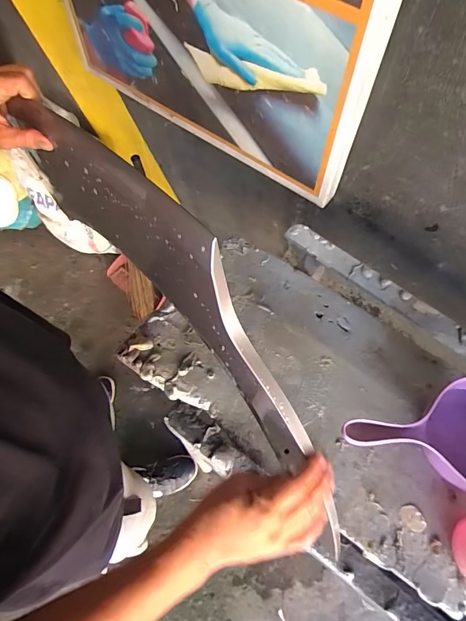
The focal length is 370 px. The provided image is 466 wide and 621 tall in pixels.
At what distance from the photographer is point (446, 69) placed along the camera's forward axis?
0.492 m

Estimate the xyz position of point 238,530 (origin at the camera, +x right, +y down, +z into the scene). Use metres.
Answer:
(0.006, 0.207, 0.359)

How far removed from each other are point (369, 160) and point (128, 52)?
0.627m

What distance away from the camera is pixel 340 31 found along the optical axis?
507mm

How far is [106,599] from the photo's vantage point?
34.0cm

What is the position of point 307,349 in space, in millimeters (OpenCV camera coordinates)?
(128, 65, 619)

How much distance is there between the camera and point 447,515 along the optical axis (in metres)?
0.513

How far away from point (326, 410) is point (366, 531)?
0.164 m

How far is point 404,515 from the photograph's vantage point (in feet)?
1.689

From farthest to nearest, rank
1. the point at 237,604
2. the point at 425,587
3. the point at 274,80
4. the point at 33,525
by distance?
1. the point at 237,604
2. the point at 274,80
3. the point at 425,587
4. the point at 33,525

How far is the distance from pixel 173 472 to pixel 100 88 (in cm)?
133.8

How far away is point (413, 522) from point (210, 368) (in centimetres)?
36.1

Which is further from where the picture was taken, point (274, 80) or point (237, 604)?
point (237, 604)

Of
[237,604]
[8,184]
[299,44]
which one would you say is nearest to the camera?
[299,44]

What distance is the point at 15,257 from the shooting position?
1694 mm

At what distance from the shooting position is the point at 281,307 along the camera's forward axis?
2.138 ft

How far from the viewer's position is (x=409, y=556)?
0.495 m

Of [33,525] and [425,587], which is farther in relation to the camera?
[425,587]

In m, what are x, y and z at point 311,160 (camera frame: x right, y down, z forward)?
(0.162, -0.309, 0.725)

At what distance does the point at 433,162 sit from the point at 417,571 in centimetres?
61.5

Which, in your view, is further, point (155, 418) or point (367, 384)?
point (155, 418)

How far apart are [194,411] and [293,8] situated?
0.645 metres

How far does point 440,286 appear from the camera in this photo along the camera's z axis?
0.789 m
